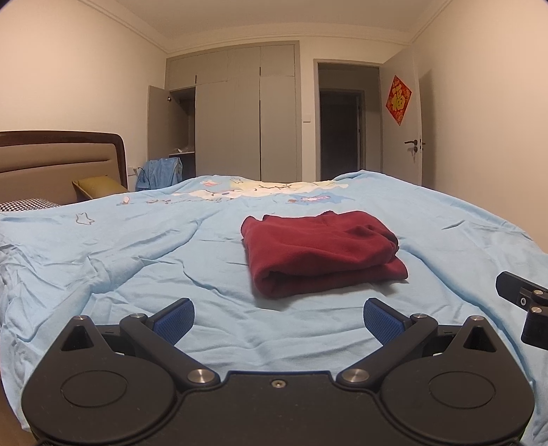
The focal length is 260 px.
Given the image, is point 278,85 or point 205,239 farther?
point 278,85

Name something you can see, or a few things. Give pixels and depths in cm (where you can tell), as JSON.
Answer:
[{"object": "light blue bedspread", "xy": [135, 261], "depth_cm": 33.9}, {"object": "padded headboard", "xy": [54, 163]}, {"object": "dark open doorway", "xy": [342, 124], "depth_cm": 443.0}, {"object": "dark red garment", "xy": [321, 254], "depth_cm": 30.3}]

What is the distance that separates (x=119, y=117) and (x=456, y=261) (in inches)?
116.79

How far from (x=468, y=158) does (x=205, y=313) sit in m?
2.436

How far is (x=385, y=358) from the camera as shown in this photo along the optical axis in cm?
6.8

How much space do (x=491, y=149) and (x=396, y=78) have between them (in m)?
1.374

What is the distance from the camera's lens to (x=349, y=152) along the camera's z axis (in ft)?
14.765

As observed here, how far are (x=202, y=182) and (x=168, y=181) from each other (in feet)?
3.910

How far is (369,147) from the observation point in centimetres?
407.3

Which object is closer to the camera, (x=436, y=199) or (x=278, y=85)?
(x=436, y=199)

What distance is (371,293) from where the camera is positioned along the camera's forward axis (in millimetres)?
296

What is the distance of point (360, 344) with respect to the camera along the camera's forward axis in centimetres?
20.6

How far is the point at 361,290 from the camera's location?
305 millimetres

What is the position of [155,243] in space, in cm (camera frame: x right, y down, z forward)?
(-22.1, 3.7, 45.7)

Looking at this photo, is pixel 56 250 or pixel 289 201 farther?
pixel 289 201

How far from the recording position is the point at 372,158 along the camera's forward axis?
4081mm

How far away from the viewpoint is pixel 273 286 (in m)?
0.303

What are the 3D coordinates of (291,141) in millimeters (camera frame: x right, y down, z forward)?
(199, -972, 3036)
